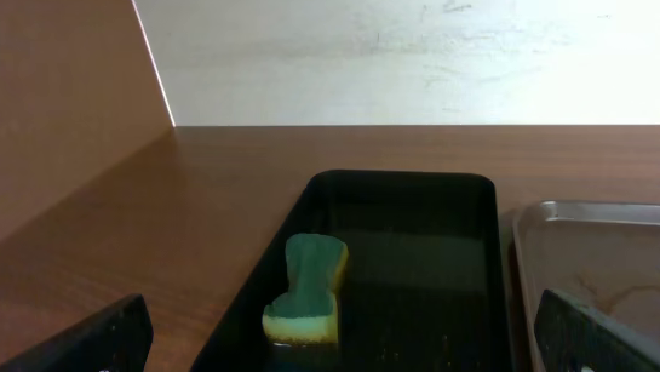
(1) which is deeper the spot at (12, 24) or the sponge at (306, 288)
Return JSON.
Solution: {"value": "spot at (12, 24)"}
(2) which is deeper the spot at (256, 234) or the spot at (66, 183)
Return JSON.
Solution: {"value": "spot at (66, 183)"}
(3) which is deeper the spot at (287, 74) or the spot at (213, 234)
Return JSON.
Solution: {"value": "spot at (287, 74)"}
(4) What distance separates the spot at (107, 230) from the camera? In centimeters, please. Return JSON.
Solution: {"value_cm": 47.6}
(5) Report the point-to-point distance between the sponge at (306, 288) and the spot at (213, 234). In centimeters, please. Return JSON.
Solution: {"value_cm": 17.7}
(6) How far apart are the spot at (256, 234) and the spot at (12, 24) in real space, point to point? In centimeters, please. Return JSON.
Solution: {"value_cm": 40.9}
